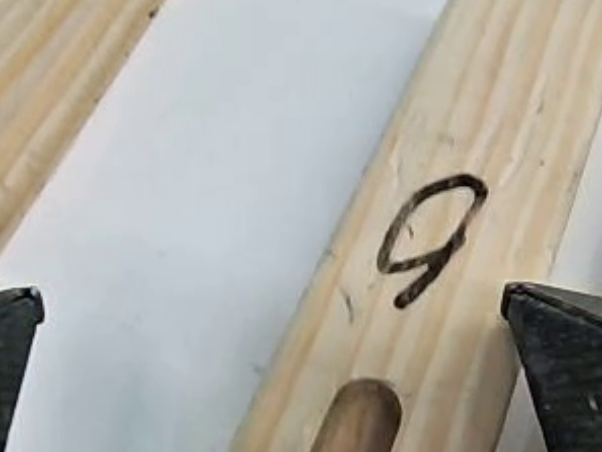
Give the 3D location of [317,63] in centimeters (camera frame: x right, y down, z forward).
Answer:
(0.4, -4.1, 16.4)

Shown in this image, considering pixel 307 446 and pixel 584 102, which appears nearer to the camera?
pixel 307 446

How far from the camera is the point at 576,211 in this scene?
13.0 centimetres

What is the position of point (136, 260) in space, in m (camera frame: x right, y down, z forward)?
(-0.037, 0.008, 0.136)

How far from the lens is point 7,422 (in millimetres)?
84

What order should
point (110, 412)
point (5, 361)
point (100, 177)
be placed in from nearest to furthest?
point (5, 361)
point (110, 412)
point (100, 177)

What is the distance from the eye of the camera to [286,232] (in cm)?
13.5

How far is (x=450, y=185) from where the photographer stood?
11.9cm

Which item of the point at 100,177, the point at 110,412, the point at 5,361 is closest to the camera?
the point at 5,361

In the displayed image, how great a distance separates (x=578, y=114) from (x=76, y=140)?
0.387 ft

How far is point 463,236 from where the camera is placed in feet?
0.370

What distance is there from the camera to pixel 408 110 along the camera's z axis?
0.130 meters

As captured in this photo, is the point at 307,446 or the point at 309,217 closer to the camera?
the point at 307,446

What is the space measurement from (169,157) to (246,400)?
0.067m

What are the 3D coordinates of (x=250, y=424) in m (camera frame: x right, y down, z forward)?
(-0.008, 0.032, 0.097)

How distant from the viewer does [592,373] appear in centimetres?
7.5

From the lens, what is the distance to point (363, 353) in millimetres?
102

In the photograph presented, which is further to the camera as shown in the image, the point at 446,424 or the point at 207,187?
the point at 207,187

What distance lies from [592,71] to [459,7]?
0.032m

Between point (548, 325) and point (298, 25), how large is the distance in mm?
116

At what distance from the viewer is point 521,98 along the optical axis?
128 millimetres

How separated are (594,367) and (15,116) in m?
0.129

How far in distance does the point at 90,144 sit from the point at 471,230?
100 millimetres
